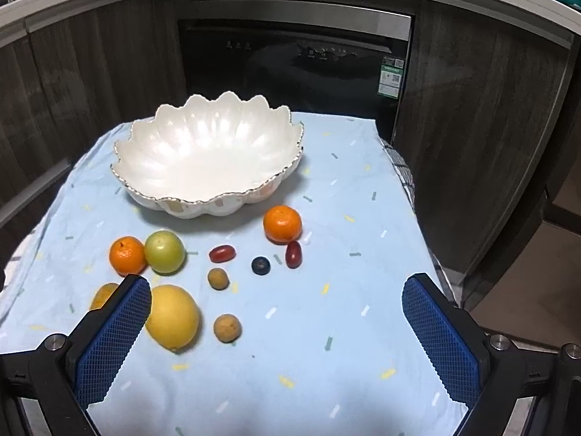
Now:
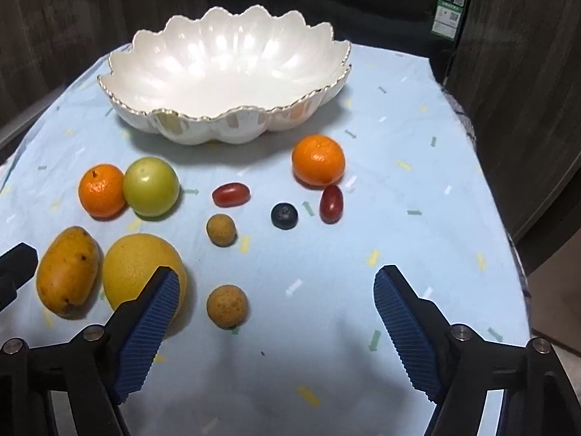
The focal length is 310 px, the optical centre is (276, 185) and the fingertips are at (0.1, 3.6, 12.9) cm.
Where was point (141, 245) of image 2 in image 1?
[168, 292]
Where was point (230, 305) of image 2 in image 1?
[229, 326]
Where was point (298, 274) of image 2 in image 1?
[273, 303]
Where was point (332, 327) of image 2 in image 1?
[298, 337]
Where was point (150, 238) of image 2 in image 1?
[171, 287]
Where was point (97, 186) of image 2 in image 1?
[124, 253]
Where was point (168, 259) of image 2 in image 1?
[184, 301]
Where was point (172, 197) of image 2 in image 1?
[181, 258]
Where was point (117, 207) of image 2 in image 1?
[140, 267]
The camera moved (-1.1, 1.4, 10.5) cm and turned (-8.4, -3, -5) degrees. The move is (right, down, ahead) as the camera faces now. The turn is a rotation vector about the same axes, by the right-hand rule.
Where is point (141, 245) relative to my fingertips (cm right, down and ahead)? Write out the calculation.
Match in image 1: (168, 292)
Lens distortion: too large to triangulate
Estimated depth ≈ 17.0 cm
Right of the camera ≈ -8.0 cm
Down from the camera ≈ 3.5 cm
Offset = (right, down, depth) − fingertips = (-8.0, 3.5, 17.0) − (0.1, 3.6, 12.9) = (-8.1, -0.1, 4.1) cm
If I closed now, would that point be between the fingertips? no
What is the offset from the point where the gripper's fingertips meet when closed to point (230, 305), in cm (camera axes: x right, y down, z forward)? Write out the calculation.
Match in image 1: (229, 326)
Lens distortion: too large to triangulate
Estimated depth ≈ 17.4 cm
Right of the camera ≈ -2.7 cm
Down from the camera ≈ 7.1 cm
Offset = (right, down, depth) − fingertips = (-2.7, 7.1, 17.4) − (0.1, 3.6, 12.9) = (-2.8, 3.5, 4.5) cm
If I closed now, would that point be between the fingertips? no
